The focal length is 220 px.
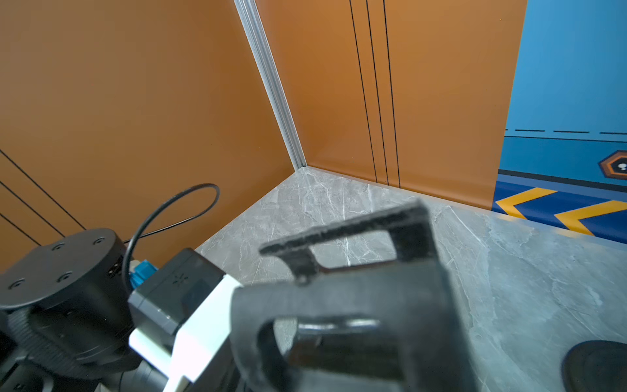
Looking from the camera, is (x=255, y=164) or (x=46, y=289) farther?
(x=255, y=164)

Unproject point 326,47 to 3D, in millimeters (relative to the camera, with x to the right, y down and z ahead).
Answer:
(48, -332, 543)

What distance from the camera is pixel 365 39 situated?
18.32 inches

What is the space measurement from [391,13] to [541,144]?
1.088ft

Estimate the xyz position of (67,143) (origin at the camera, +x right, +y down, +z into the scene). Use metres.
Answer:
(-0.514, -0.096, 0.471)

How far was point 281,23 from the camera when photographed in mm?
602

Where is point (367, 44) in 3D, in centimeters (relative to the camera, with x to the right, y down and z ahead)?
(12.9, -29.1, 46.8)

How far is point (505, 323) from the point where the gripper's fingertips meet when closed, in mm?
360

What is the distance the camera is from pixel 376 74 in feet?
1.608

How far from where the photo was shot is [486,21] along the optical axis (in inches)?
12.87

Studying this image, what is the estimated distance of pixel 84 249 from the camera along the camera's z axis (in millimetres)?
141

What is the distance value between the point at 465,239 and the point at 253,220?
528mm

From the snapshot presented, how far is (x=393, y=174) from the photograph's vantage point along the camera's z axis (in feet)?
1.993

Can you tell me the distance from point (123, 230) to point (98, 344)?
55.0cm

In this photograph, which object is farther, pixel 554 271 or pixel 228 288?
pixel 554 271

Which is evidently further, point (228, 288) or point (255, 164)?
point (255, 164)

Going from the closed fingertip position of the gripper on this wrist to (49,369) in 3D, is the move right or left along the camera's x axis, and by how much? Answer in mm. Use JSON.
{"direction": "left", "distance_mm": 169}

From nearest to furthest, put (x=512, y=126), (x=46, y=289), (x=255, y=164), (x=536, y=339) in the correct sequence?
(x=46, y=289) → (x=536, y=339) → (x=512, y=126) → (x=255, y=164)

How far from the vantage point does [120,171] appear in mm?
539

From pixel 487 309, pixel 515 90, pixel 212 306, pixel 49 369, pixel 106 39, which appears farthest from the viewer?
pixel 106 39

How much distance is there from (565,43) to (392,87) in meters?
0.248

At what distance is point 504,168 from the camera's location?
41.2 centimetres

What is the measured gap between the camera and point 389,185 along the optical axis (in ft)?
2.094

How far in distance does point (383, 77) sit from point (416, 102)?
0.286 feet

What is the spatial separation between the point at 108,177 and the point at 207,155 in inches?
9.28

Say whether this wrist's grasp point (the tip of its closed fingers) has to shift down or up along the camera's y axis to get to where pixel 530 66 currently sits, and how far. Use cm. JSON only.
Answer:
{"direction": "up", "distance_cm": 22.0}

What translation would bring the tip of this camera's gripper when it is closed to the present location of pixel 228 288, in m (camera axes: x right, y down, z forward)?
(-0.037, -0.009, 0.008)
